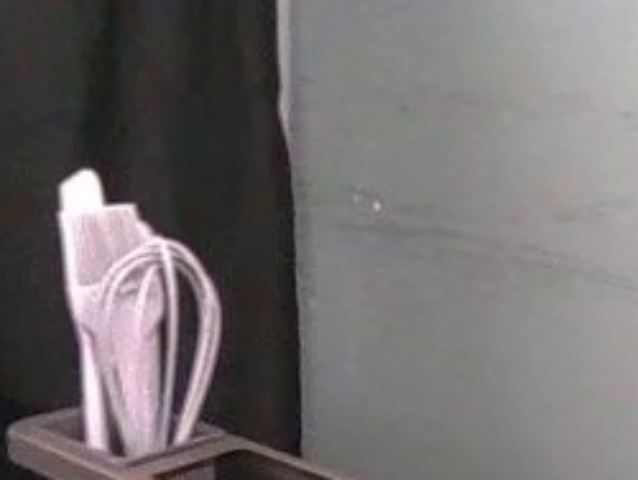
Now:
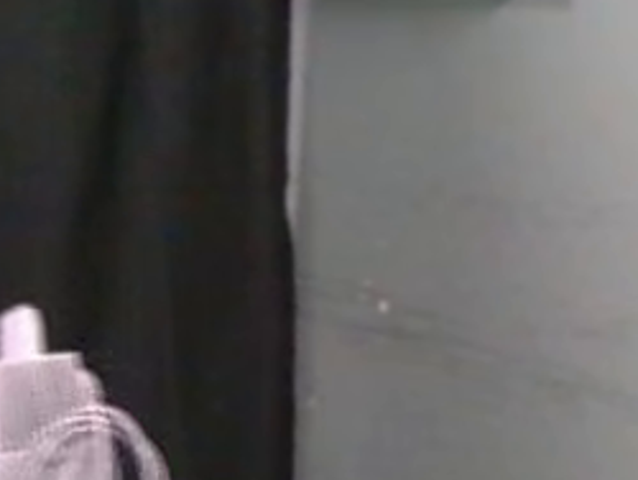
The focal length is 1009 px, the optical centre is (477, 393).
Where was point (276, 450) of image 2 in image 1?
[282, 348]
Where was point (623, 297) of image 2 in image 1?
[600, 181]
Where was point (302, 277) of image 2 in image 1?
[298, 182]
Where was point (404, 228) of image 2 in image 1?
[392, 129]
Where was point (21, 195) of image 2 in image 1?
[31, 110]
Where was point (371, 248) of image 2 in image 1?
[362, 151]
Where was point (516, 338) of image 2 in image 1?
[502, 226]
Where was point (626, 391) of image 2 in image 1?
[606, 269]
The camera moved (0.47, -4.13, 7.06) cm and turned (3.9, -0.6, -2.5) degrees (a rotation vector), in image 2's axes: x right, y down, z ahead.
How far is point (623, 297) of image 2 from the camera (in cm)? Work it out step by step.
Same point in image 1: (600, 181)
Lens distortion: small
Without the rotation = (600, 181) rotated by (-3.9, 0.6, 2.5) degrees = (617, 257)
Parallax in y = 257 - 297 = -40 px
Pixels from centre = 257 - 393 = -136 px
Depth = (focal length * move down - pixels from centre * move ahead) / parallax = (1009 * (-4.13) - (-136) * 7.06) / (-40) = (-4167.17 - (-960.16)) / (-40) = -3207.01 / (-40) = 80.2 cm
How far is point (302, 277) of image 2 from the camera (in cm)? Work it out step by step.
Same point in image 1: (298, 182)
Lens distortion: small
Without the rotation = (298, 182) rotated by (-3.9, 0.6, 2.5) degrees = (319, 246)
Parallax in y = 246 - 277 = -31 px
Pixels from centre = 246 - 393 = -147 px
Depth = (focal length * move down - pixels from centre * move ahead) / parallax = (1009 * (-4.13) - (-147) * 7.06) / (-31) = (-4167.17 - (-1037.82)) / (-31) = -3129.35 / (-31) = 100.9 cm
